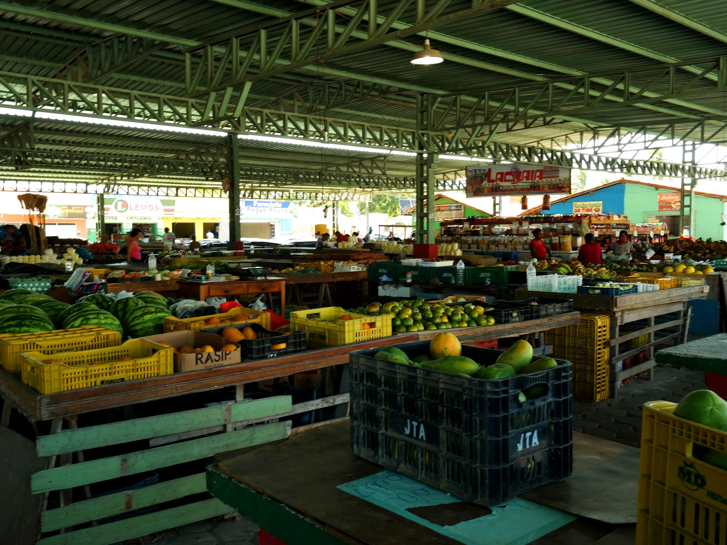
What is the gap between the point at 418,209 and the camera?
51.2 feet

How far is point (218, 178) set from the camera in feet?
75.6

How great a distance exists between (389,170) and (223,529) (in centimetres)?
2501

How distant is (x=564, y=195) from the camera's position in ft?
93.0

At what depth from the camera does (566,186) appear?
59.2 feet

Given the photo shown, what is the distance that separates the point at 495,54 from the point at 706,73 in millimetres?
3832

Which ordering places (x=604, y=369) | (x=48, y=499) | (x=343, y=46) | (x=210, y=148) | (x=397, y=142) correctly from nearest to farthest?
(x=48, y=499) < (x=604, y=369) < (x=343, y=46) < (x=397, y=142) < (x=210, y=148)

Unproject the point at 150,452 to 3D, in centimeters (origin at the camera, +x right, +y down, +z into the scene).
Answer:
(-113, 96, 321)

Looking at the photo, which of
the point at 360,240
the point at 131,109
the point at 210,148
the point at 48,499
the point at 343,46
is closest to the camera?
the point at 48,499

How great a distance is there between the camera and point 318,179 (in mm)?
26632

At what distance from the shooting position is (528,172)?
18.2 metres

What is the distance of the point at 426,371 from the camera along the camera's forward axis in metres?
1.91

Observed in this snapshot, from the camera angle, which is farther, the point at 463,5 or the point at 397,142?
the point at 397,142

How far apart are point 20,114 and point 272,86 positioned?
5469mm

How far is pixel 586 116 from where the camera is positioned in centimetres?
1815

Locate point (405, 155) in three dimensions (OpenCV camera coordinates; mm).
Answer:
(1566, -4341, 22607)

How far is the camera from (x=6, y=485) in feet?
10.7

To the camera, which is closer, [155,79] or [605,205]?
[155,79]

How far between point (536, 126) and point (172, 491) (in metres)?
13.4

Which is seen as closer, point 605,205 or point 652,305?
point 652,305

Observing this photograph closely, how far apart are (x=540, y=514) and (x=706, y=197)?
33335 millimetres

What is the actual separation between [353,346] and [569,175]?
15575 millimetres

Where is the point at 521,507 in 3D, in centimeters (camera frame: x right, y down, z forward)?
(46, 69, 179)
